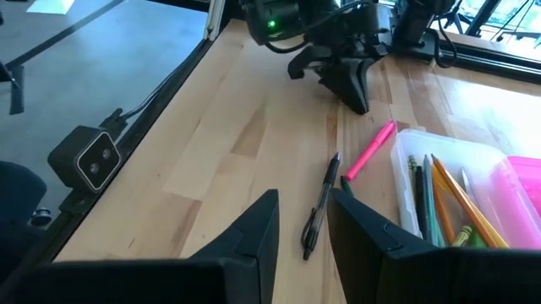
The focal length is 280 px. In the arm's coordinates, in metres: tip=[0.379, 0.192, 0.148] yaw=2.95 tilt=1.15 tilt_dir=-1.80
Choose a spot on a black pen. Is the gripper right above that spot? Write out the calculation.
Black pen: at (320, 207)
Spot straight below the gripper: below the picture
Offset right in the picture ≈ 0.049 m
Offset up in the picture ≈ 0.098 m
Picture right, in the arm's axes = (cos(yaw), sin(yaw)) = (cos(2.95), sin(2.95)) = (-0.982, 0.190)
Picture up, in the arm's axes = (-sin(yaw), cos(yaw)) = (-0.190, -0.982)
Move = offset right × picture right + offset up × picture up = 0.049 × (-0.982, 0.190) + 0.098 × (-0.190, -0.982) = (-0.067, -0.087) m
Target = tip + move = (0.379, 0.192) + (-0.067, -0.087) = (0.312, 0.105) m
Distance to move = √((-0.067)² + (-0.087)²) = 0.110 m
Lined up (within 0.02 m)? 0.110 ≥ 0.02, so no
